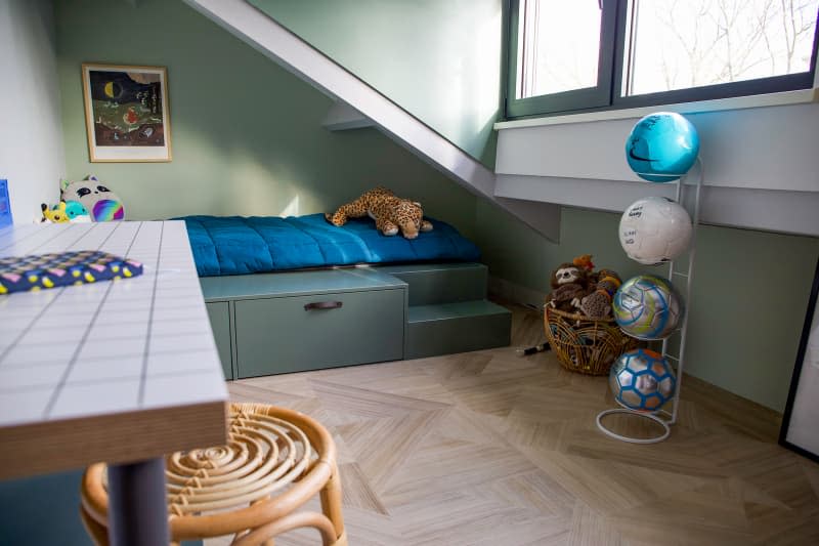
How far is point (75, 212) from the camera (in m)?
2.79
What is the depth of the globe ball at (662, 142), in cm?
182.2
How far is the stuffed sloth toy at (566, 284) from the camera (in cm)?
271.1
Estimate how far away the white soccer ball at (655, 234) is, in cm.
189.2
